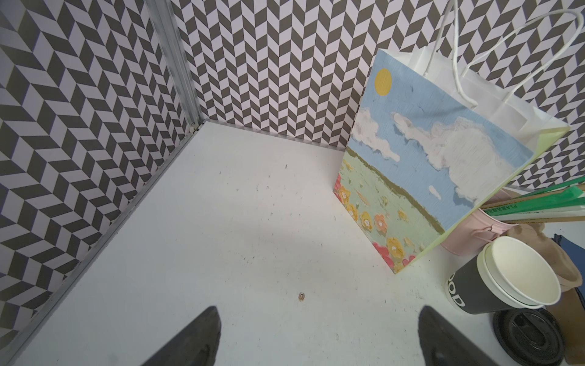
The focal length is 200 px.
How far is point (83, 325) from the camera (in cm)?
27.0
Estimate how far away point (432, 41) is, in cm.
41.1
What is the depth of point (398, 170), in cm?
30.2
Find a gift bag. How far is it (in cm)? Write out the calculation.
Pixel: (445, 136)
Opposite edges: (408, 52), (515, 175)
Apparent size = √((515 − 408)² + (175 − 52)²) = 163 px
True size ≈ 20.5 cm
Distance from the camera = focal length × true size / apparent size = 200 × 20.5 / 163 = 25.2 cm
